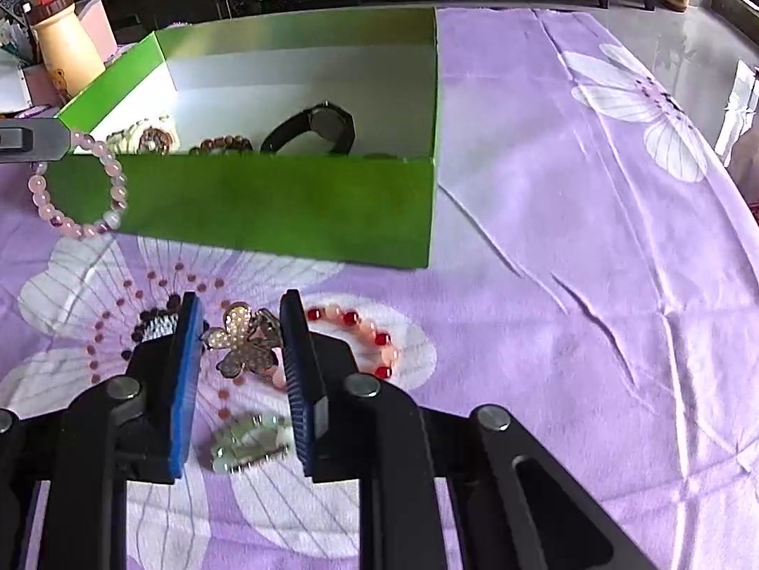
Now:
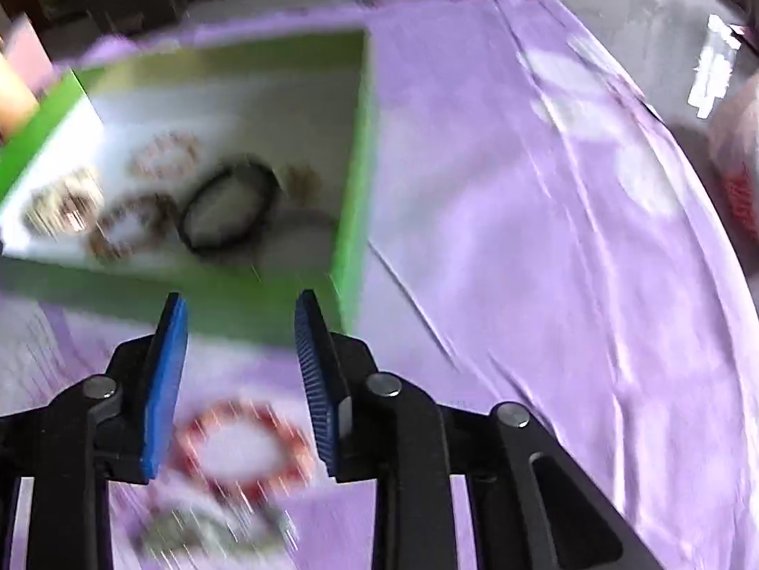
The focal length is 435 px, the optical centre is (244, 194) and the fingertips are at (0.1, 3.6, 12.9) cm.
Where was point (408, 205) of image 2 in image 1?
[468, 155]
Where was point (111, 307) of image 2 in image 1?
[191, 231]
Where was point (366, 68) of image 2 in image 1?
[436, 37]
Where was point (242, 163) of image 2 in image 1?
[322, 106]
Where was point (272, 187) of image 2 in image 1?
[348, 133]
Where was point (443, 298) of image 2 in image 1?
[505, 225]
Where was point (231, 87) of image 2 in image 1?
[306, 55]
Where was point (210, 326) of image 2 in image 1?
[289, 239]
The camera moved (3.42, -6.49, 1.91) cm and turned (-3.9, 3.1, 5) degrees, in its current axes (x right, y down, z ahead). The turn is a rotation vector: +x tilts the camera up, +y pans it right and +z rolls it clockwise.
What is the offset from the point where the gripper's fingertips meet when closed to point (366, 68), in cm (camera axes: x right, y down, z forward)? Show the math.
Same point in image 1: (436, 37)
Lens distortion: too large to triangulate
Depth ≈ 23.7 cm
Right of the camera ≈ 7.1 cm
Down from the camera ≈ -7.3 cm
From the fingertips = (right, down, depth) - fingertips = (7.1, -7.3, 23.7) - (0.1, 3.6, 12.9) = (7.0, -10.9, 10.8) cm
Between the fingers? no
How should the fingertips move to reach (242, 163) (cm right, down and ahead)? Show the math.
Same point in image 1: (322, 106)
Lens distortion: small
With the camera's turn undone = (322, 106) rotated by (3.9, -3.1, -5) degrees = (290, 70)
Disparity in y = 70 - 163 = -93 px
Pixels from centre = 70 - 194 = -124 px
Depth = (focal length × move down - pixels from centre × move ahead) / disparity = (435 × (-6.49) - (-124) × 1.91) / (-93) = (-2823.15 - (-236.84)) / (-93) = -2586.31 / (-93) = 27.8 cm
Right of the camera = (x - centre x) × depth / focal length = (242 - 244) × 27.8 / 435 = -0.1 cm
Down from the camera = (y - centre y) × depth / focal length = (163 - 194) × 27.8 / 435 = -2.0 cm
From the fingertips = (right, down, depth) - fingertips = (-0.1, -2.0, 27.8) - (0.1, 3.6, 12.9) = (-0.2, -5.6, 14.9) cm
Between the fingers? no
